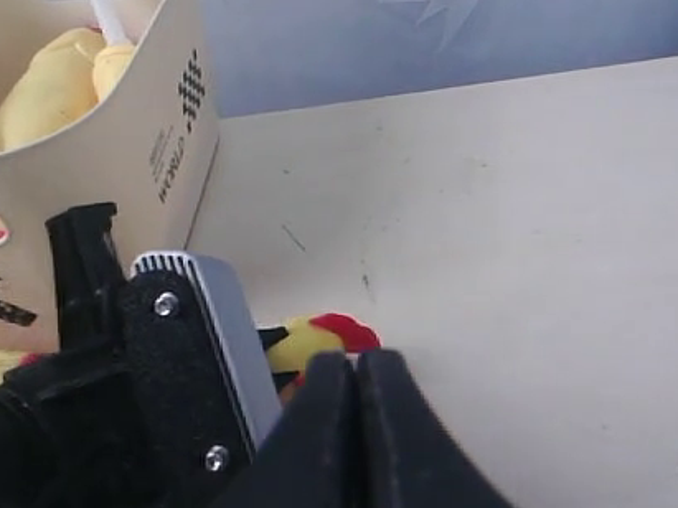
Q1. I want to know how far the point at <4, 142> is from the camera.
A1. 18.4 inches

Q2. the depth at the point at <497, 263>?
A2. 18.0 inches

Q3. please estimate depth for the point at <348, 370>
A3. 4.3 inches

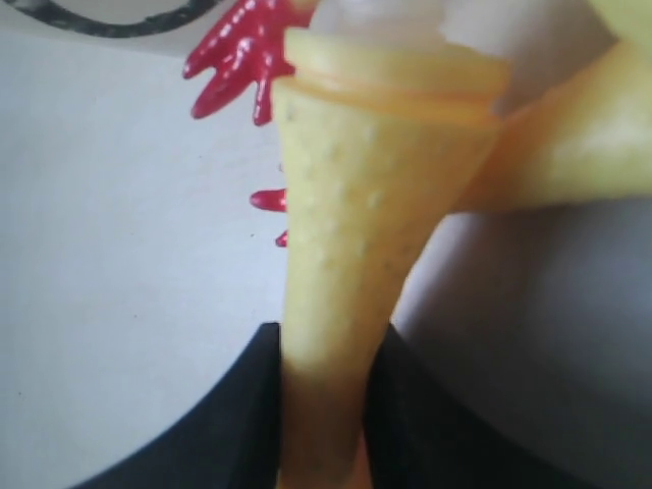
Q4. I want to know how far the point at <522, 121> is from the camera.
A4. 3.2 inches

Q5. the depth at the point at <494, 131>?
A5. 2.7 inches

Q6. please estimate depth for the point at <442, 281>
A6. 4.7 inches

